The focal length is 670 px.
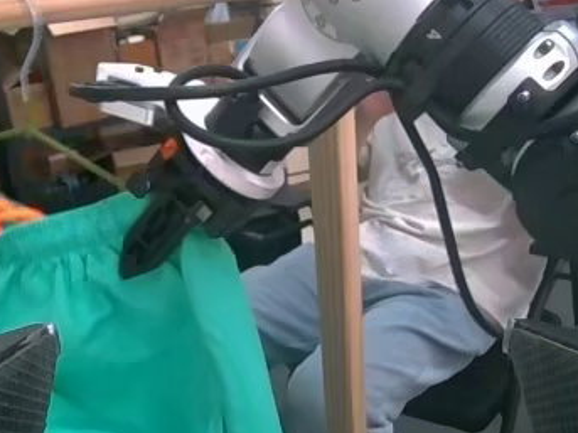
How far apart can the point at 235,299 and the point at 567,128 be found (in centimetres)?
18.4

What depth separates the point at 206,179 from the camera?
0.352 meters

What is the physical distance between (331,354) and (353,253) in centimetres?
11.2

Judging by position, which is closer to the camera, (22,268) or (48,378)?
(48,378)

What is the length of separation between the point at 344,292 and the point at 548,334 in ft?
1.705

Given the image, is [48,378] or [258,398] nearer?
[48,378]

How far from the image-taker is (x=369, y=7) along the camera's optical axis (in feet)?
1.044

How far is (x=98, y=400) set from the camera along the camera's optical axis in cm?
40.7

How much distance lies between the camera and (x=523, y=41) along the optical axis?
308 mm

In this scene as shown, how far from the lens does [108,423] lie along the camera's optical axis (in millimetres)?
408

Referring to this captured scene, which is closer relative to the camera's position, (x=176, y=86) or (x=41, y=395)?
(x=41, y=395)

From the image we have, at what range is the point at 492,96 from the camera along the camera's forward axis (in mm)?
311

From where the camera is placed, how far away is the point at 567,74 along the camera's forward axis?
302 millimetres

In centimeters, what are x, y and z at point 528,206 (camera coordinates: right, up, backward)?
(11.2, 0.4, -32.5)

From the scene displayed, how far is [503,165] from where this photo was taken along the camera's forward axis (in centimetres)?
32.9

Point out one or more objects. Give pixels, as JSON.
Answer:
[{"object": "thin dark olive-green wire hanger", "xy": [54, 144]}]

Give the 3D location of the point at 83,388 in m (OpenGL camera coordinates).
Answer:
(-0.131, -0.109, -0.405)
